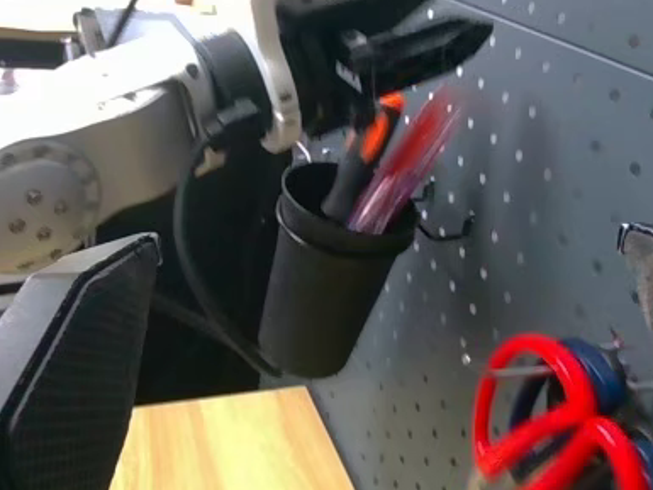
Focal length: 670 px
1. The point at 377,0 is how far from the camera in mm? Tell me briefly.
Looks like 305mm.
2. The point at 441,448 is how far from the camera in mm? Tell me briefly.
Looks like 432mm.
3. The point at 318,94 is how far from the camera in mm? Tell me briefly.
Looks like 297mm.
